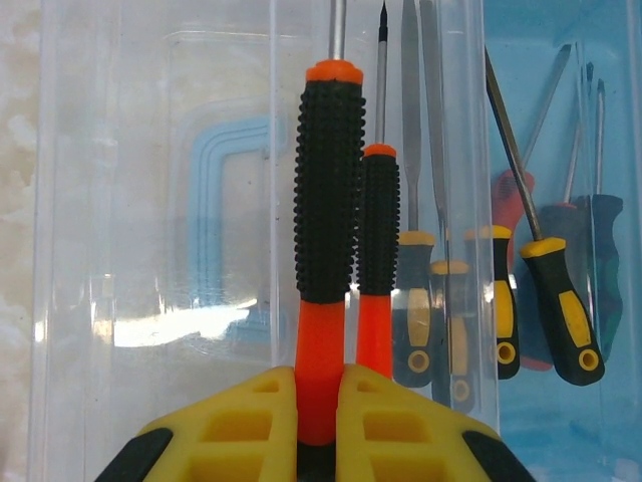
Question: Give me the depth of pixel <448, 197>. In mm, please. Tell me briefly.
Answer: In this image, the depth of pixel <448, 197> is roughly 162 mm.

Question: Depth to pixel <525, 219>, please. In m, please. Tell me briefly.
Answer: The depth of pixel <525, 219> is 0.242 m.

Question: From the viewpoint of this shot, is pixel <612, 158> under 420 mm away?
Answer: yes

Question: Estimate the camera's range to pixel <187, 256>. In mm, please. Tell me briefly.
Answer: Pixel <187, 256> has a depth from the camera of 229 mm.

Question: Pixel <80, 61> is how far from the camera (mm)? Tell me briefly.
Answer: Pixel <80, 61> has a depth from the camera of 231 mm.

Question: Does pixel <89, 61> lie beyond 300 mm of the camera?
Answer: no

